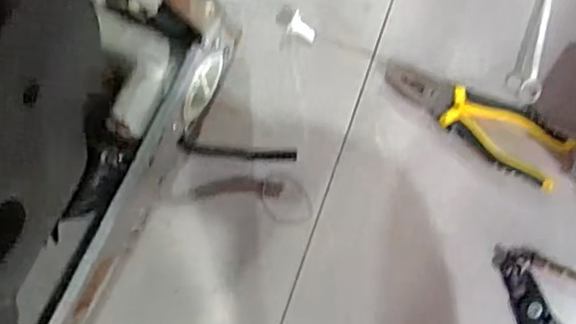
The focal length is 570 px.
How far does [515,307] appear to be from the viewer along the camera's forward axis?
0.53m

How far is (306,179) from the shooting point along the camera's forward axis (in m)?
0.55

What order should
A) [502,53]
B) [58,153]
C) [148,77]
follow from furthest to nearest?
1. [502,53]
2. [148,77]
3. [58,153]

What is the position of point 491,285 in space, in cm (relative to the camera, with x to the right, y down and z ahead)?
(20.3, 12.2, 53.6)

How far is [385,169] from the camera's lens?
54.4cm

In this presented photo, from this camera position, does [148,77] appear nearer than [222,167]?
Yes

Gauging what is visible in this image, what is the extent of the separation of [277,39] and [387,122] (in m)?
0.13

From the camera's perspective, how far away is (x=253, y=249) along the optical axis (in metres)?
0.56

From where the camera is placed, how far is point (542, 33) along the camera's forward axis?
1.671 ft

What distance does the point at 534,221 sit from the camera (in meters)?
0.52

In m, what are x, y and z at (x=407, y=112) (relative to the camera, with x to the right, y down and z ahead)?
(0.116, -0.047, 0.533)

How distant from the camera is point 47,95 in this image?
12.26 inches

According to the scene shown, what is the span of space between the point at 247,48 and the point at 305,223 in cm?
17.7

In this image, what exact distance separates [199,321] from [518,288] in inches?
12.35

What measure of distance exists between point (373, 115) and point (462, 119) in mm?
85

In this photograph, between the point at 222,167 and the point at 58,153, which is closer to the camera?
the point at 58,153

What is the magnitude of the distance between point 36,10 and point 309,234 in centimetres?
33.5

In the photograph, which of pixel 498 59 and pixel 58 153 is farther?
pixel 498 59

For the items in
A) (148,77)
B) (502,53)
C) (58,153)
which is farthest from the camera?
(502,53)

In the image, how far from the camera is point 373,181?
0.55m

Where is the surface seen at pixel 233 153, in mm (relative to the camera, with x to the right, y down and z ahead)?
(-48, -7, 562)

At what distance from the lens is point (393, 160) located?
0.54 meters

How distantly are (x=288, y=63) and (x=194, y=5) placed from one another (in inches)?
6.39
